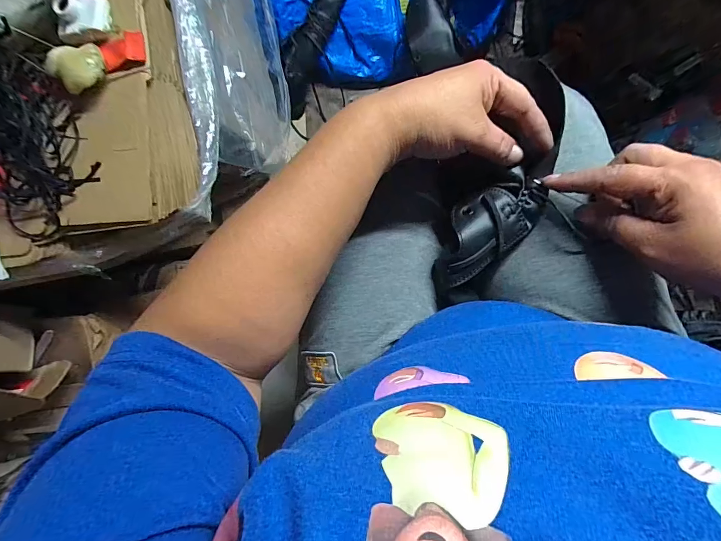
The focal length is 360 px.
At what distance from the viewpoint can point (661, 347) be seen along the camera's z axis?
0.19 metres

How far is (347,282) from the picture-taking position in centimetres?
30.8

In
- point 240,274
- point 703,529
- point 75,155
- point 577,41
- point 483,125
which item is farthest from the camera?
point 577,41

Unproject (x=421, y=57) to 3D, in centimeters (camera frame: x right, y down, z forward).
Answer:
(10.5, -36.7, 62.7)

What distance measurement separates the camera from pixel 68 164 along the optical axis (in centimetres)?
30.9

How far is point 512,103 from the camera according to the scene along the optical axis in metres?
0.26

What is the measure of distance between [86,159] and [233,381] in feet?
0.82

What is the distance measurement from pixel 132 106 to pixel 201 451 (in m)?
0.29

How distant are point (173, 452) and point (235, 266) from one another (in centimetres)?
9.7

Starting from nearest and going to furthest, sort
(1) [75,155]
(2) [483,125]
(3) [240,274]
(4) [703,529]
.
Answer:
(4) [703,529] < (3) [240,274] < (2) [483,125] < (1) [75,155]

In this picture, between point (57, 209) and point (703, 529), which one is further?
point (57, 209)

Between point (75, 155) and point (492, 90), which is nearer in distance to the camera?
point (492, 90)

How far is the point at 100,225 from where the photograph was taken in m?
0.32

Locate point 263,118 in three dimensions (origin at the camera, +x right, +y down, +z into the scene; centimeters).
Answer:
(-13.4, -21.0, 50.5)

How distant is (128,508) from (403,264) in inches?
9.11

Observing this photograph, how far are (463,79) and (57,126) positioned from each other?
1.098ft

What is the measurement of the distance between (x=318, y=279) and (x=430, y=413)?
115 millimetres

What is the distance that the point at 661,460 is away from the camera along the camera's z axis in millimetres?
115

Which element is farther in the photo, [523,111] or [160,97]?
[160,97]

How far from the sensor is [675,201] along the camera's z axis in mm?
221

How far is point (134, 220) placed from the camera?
0.32m

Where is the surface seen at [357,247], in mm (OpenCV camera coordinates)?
(-2, -19, 307)

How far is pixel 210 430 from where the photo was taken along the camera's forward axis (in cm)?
17.4
